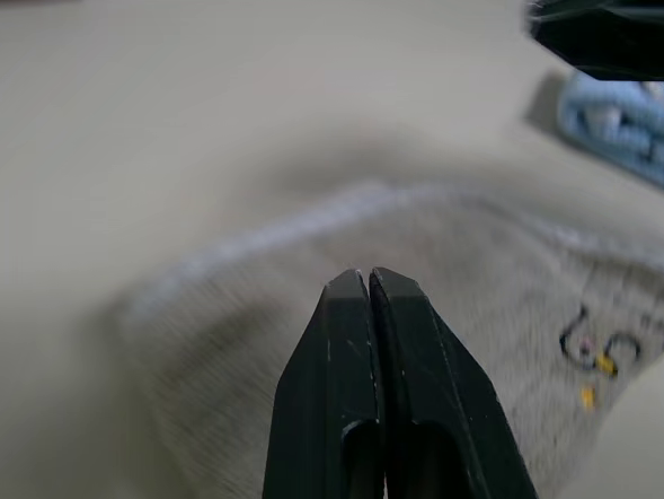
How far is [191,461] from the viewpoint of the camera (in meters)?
0.127

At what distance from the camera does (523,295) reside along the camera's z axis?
212 millimetres

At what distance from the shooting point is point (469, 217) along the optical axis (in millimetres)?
242

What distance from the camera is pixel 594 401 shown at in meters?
0.181

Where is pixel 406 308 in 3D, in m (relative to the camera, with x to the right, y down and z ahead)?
(0.012, 0.010, 0.075)

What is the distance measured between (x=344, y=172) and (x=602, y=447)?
0.170m

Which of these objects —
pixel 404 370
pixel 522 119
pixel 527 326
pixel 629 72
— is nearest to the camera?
pixel 404 370

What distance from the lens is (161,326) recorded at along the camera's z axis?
0.515ft

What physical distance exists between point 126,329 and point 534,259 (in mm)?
195

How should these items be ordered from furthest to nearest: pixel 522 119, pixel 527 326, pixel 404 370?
pixel 522 119 → pixel 527 326 → pixel 404 370

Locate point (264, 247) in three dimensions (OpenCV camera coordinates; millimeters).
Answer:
(-30, -1, 195)

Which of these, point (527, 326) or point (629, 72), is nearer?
point (629, 72)

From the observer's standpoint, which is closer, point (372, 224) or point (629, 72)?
point (629, 72)

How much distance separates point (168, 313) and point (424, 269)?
0.372 feet

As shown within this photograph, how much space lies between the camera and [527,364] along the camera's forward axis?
0.185 m

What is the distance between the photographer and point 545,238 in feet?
0.807

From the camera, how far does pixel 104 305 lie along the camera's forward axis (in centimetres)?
16.1

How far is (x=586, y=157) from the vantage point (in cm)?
33.0

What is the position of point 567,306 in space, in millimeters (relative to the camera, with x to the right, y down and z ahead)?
(113, 27, 215)

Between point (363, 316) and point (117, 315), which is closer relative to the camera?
point (363, 316)

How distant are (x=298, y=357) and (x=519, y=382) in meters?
0.139

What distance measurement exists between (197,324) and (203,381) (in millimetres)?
23

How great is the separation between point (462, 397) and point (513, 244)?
0.191 m
